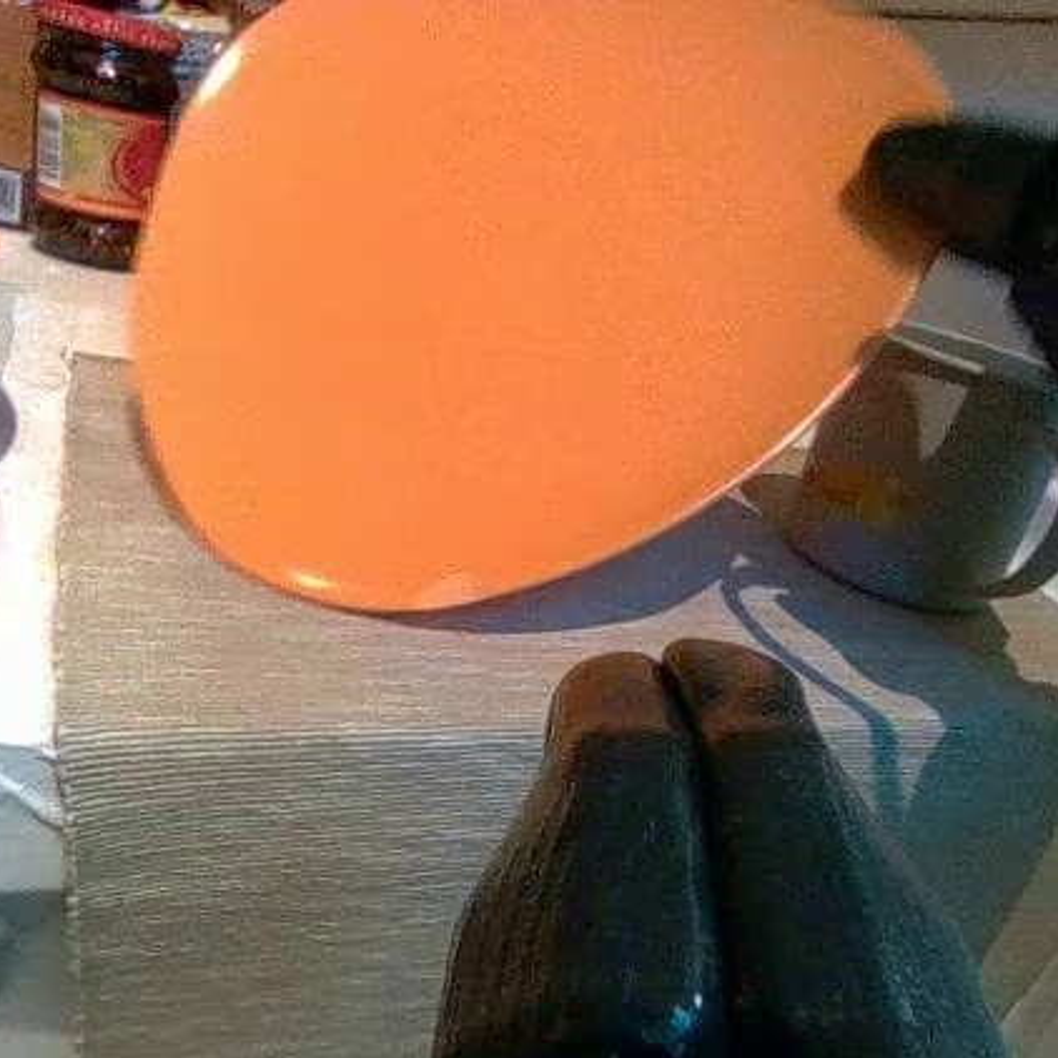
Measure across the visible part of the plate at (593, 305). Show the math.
Actual size ≈ 21.3 cm
Endpoints: (136, 305), (903, 305)
Apparent size = 903 − 136 = 767 px
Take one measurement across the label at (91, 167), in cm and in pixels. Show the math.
Actual size ≈ 4.7 cm
Endpoints: (82, 211), (106, 106)
Apparent size = √((106 − 82)² + (211 − 106)²) = 108 px
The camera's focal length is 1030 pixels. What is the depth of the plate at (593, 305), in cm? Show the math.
Distance from the camera = focal length × actual size / apparent size = 1030 × 21.3 / 767 = 28.6 cm
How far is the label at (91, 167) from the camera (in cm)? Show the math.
Distance from the camera = focal length × actual size / apparent size = 1030 × 4.7 / 108 = 44.8 cm
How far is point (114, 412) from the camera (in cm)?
30.4
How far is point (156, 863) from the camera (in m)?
0.207
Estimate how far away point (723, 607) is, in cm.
29.3
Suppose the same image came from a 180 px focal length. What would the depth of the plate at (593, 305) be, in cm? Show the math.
Distance from the camera = focal length × actual size / apparent size = 180 × 21.3 / 767 = 5.0 cm
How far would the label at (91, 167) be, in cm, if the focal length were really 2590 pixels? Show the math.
Distance from the camera = focal length × actual size / apparent size = 2590 × 4.7 / 108 = 112.7 cm
